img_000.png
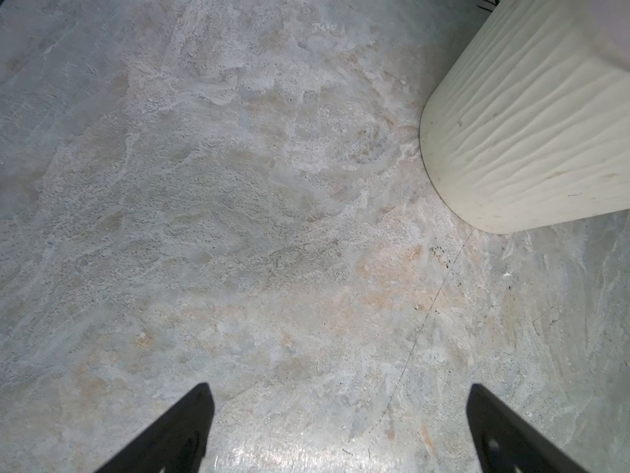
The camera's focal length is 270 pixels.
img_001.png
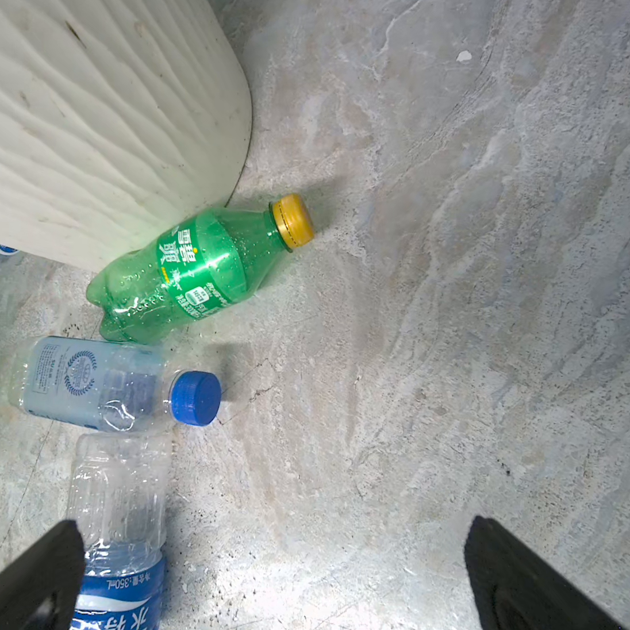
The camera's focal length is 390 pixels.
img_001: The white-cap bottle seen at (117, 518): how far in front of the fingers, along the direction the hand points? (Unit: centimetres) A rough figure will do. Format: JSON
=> {"estimate_cm": 10}
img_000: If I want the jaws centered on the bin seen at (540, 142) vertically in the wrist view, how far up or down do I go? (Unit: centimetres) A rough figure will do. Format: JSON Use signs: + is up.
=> {"up_cm": 6}
